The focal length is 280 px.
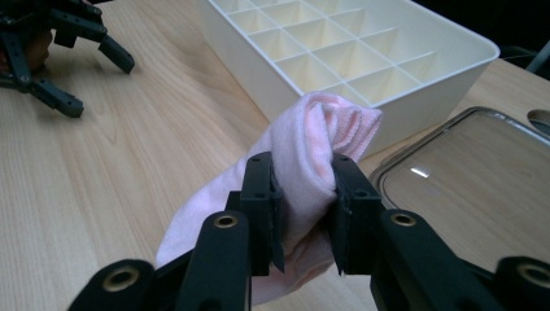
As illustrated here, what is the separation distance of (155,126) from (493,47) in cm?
32.0

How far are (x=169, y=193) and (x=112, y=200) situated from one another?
0.045 m

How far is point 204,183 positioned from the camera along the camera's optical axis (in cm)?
23.8

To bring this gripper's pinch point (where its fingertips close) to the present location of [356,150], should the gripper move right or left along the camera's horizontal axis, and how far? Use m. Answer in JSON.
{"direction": "right", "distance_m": 0.024}

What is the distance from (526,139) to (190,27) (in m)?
0.434

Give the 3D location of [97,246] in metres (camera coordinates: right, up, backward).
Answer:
(-0.127, -0.066, -0.201)

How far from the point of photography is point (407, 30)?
0.316m

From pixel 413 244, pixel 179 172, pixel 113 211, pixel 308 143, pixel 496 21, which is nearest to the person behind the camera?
pixel 413 244

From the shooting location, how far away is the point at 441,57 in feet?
0.961

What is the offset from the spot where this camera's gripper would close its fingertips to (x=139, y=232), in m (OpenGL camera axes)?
(-0.109, -0.051, -0.096)

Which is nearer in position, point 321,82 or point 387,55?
point 321,82

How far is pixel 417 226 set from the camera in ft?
0.210

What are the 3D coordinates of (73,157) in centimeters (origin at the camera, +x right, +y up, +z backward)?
(-18.0, -0.2, -25.1)

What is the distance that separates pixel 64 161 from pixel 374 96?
30.0 cm

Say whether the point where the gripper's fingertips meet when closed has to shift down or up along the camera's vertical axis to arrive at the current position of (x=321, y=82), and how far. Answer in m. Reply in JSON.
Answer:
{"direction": "up", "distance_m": 0.083}

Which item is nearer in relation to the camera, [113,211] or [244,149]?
[113,211]

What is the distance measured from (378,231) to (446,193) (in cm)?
21.0

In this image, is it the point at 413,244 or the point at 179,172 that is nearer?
the point at 413,244

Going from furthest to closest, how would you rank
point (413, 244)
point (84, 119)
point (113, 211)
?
point (84, 119), point (113, 211), point (413, 244)

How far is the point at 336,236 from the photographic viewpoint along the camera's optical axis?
0.082 metres

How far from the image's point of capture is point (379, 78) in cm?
27.6

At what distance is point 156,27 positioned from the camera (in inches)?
16.10

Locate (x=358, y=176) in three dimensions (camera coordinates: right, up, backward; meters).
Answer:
(0.024, -0.006, -0.082)

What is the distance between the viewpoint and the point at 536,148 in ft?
0.908

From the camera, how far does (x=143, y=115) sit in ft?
0.947

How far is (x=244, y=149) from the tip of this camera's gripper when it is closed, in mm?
156
